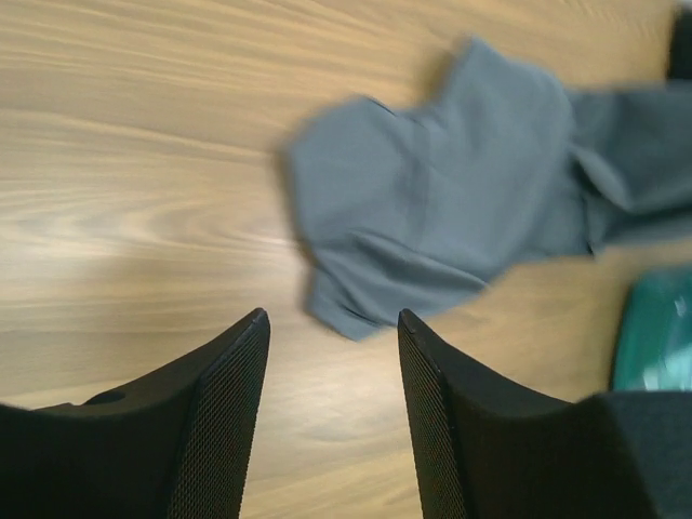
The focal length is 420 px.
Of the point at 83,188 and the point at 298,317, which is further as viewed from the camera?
the point at 298,317

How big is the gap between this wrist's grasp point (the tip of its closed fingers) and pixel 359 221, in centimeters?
14.8

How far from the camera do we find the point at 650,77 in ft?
1.647

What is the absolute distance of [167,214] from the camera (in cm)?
25.5

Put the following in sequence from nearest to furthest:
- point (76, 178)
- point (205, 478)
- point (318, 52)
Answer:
point (205, 478) → point (76, 178) → point (318, 52)

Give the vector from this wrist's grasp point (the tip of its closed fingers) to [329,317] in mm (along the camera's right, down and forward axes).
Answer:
(-7, 17, 142)

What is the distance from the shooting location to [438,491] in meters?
0.081

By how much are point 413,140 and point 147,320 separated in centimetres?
21.7

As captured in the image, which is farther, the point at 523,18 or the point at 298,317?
the point at 523,18

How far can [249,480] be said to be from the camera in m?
0.278

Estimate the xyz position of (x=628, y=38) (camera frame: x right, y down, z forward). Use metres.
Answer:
(0.322, -0.260, 0.482)

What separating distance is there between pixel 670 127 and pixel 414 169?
23.9 centimetres

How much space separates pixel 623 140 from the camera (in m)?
0.389

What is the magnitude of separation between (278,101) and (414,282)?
158 mm

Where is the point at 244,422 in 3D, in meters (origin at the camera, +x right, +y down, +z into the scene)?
(-0.028, 0.042, 0.113)

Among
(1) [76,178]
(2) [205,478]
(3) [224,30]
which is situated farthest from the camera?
(3) [224,30]

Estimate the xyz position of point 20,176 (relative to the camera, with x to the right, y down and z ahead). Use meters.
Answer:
(-0.175, -0.047, 0.222)

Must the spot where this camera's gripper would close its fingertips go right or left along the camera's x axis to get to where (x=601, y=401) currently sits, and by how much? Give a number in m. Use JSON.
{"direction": "right", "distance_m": 0.027}

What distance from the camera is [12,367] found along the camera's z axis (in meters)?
0.220

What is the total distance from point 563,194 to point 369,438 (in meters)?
0.285

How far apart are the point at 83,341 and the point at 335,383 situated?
163 millimetres

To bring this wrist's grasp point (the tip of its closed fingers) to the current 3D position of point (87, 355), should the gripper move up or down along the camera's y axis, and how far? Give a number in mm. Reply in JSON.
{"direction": "down", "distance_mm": 32}

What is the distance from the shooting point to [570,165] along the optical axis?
1.306ft

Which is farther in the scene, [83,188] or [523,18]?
[523,18]

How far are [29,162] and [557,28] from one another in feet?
1.541

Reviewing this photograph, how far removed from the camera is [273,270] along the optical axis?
0.938 feet

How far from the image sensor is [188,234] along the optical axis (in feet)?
0.857
